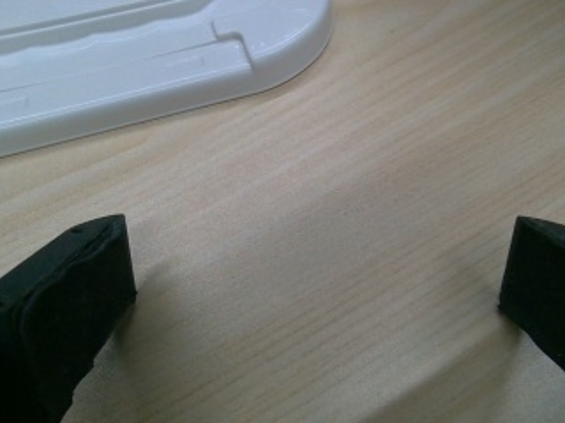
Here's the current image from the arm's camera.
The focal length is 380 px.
camera distance: the white lid at (112,71) less than the point at (122,369)? Answer: No.
In the actual world, the white lid at (112,71) is how far from the point at (435,392)? (in millimetres) Number only. Answer: 129
Looking at this photo, is the point at (329,53) or the point at (361,351) farther from where the picture was taken? Answer: point at (329,53)
I need to know which is nearer the camera, the point at (380,200) or the point at (435,392). Answer: point at (435,392)
What's the camera's distance to the point at (338,171)? (in millimetres) Number only. Answer: 116
Depth of the point at (412,386) from the viewer? (in millimetres) Number only. Answer: 90
What is the distance between the point at (122,369) and the point at (412,386), measured point to point? (in millimetres) Number only. Answer: 70
